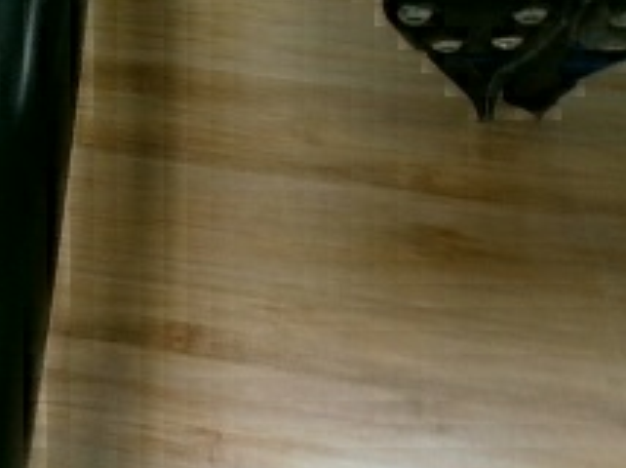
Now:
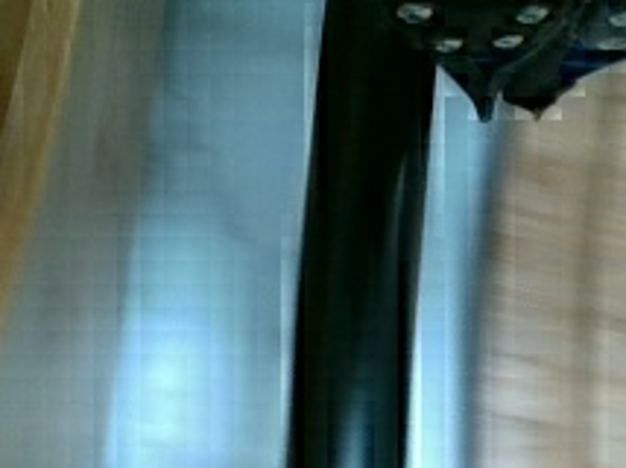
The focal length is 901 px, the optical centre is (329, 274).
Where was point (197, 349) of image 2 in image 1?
out of view
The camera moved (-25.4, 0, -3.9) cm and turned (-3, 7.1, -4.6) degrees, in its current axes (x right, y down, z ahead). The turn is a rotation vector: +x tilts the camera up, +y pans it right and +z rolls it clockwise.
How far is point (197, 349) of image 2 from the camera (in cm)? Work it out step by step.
In image 1: out of view, so can't triangulate
Depth ~ 22.1 cm
